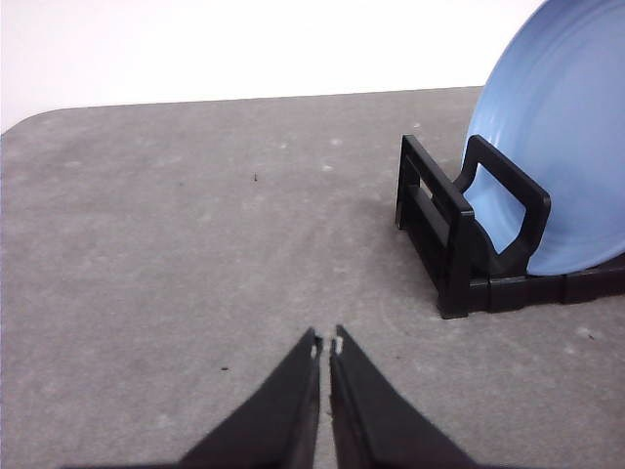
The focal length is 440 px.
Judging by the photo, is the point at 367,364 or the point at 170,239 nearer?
the point at 367,364

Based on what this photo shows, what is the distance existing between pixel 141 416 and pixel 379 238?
0.214 metres

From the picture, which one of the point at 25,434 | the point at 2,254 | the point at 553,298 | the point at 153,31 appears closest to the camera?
the point at 25,434

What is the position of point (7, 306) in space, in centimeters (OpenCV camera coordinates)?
(-22.2, 5.1, 31.1)

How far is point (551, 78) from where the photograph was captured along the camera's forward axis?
1.081ft

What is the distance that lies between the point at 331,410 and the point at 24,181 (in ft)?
1.640

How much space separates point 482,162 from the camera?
0.325 m

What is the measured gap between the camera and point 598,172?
279 millimetres

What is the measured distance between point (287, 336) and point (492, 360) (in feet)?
0.403

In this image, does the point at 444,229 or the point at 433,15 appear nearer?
the point at 444,229

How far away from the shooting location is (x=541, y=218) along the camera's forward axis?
26.1 centimetres

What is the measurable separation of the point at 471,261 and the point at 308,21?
1.680 ft

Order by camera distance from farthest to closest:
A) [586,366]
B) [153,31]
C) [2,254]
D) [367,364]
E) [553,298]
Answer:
[153,31]
[2,254]
[553,298]
[586,366]
[367,364]

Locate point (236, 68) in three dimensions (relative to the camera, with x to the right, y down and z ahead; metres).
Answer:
(-0.133, -0.249, 0.673)

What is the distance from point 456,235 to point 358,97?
48.3cm

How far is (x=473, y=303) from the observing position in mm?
287

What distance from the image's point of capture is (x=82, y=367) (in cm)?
26.4

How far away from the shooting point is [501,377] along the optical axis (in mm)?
248

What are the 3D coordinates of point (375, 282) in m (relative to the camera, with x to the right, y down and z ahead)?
(0.036, 0.036, 0.320)

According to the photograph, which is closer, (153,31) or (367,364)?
(367,364)

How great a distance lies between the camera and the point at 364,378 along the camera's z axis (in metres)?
0.093

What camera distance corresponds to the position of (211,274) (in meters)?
0.335

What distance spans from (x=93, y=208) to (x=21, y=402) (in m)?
0.218
